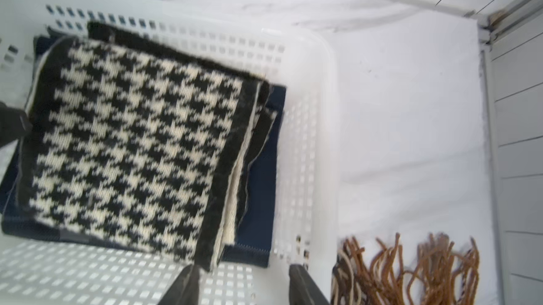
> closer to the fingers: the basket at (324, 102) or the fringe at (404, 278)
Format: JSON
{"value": "basket"}
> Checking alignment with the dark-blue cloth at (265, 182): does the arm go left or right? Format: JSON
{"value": "right"}
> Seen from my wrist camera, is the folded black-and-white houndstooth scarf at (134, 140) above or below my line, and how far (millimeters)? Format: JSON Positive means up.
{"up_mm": 8}
